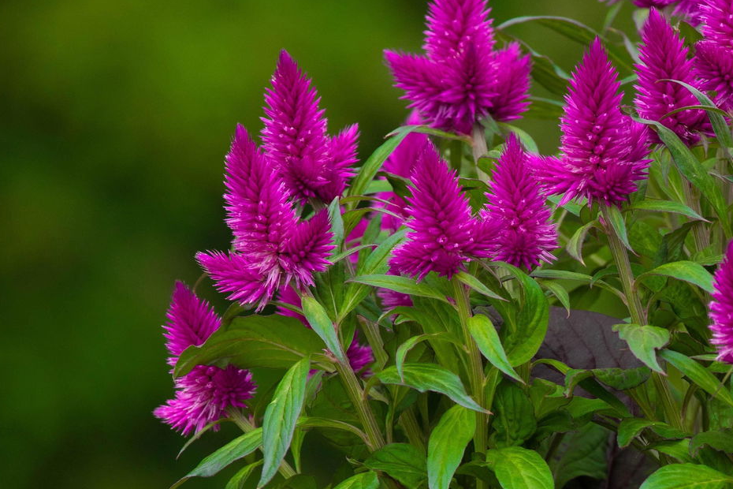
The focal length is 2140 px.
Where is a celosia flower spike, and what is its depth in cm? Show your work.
Pixel: (264, 232)
Endpoints: (241, 126), (275, 293)
Apparent size = sqrt((275 - 241)^2 + (293 - 126)^2) = 170 px
True size ≈ 6.2 cm
Depth = focal length * true size / apparent size = 2140 * 6.2 / 170 = 78.0 cm
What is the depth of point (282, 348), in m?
0.81
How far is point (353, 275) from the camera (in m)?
0.81
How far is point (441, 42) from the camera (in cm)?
82.7
